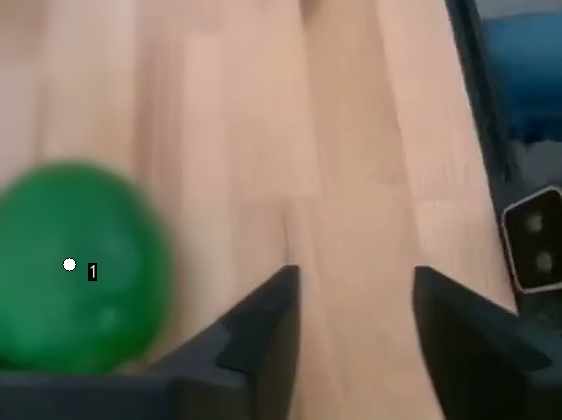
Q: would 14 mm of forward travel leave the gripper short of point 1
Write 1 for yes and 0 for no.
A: 1
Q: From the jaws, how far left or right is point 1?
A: Left: 91 mm.
